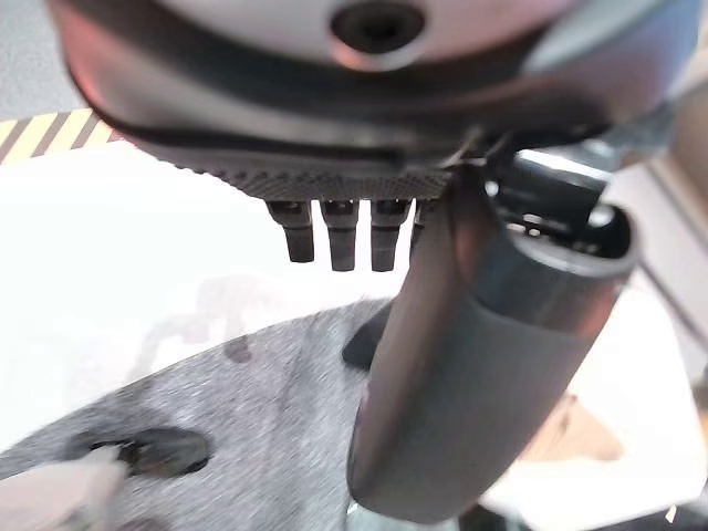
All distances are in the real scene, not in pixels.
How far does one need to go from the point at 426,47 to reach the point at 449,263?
0.032 meters

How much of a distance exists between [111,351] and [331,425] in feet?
1.246

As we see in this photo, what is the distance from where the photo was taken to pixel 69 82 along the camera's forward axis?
596 mm

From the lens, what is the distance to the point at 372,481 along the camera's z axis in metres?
0.090

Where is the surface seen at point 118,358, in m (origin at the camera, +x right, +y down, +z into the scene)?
(-0.386, 0.124, 0.518)

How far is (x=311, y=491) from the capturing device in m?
0.583

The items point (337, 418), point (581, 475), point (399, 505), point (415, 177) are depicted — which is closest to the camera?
point (415, 177)

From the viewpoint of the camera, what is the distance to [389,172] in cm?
6.6

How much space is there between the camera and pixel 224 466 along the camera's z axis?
1.766 ft

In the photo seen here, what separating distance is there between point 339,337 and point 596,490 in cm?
45.5

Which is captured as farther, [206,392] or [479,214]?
[206,392]

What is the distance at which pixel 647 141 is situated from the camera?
0.194 ft

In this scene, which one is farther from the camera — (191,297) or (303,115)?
(191,297)

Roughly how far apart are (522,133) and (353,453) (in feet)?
0.303

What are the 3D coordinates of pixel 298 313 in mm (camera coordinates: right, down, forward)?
(-142, 70, 664)

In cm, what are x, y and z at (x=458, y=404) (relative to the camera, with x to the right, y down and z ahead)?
(1.8, 2.5, 6.7)

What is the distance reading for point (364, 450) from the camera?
3.57 inches

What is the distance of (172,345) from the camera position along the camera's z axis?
1.818ft

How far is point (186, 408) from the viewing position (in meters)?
0.541

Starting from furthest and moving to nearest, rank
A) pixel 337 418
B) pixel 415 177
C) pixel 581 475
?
pixel 337 418
pixel 581 475
pixel 415 177

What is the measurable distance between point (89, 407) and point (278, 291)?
328mm

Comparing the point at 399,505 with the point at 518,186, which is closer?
the point at 518,186

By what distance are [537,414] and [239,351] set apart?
1.970ft
